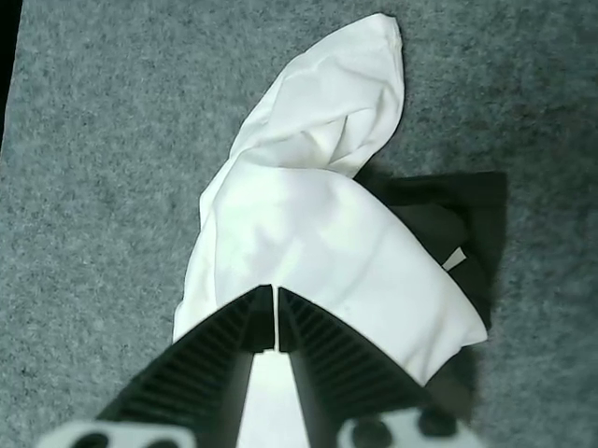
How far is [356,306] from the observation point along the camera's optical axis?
0.660 ft

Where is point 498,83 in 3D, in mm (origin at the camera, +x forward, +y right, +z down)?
(238, 113, -79)

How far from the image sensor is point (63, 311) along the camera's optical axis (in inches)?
12.44

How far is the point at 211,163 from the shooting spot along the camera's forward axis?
0.283m

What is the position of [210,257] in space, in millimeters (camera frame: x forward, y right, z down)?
(242, -50, 19)

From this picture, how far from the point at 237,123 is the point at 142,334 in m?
0.163

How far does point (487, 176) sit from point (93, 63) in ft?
0.896

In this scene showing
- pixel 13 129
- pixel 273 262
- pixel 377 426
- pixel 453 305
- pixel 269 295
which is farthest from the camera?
pixel 13 129

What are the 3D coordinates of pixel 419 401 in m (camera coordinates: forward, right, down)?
(0.084, 0.024, 0.035)

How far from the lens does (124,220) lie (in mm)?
301

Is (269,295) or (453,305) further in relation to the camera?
(453,305)

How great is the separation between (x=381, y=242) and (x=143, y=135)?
0.185 m

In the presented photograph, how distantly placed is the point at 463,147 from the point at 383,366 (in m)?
0.183

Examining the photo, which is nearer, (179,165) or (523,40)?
(523,40)

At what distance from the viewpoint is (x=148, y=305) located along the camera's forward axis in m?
0.300

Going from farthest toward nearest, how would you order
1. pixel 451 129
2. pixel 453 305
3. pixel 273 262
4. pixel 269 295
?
pixel 451 129 > pixel 273 262 > pixel 453 305 > pixel 269 295

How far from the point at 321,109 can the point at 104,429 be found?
200 millimetres

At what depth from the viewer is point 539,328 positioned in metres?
0.239

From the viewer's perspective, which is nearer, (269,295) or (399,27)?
(269,295)

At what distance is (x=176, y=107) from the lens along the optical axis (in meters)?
0.287

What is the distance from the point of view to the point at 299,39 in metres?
0.264

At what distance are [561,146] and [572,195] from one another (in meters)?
0.028

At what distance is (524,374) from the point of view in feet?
0.792
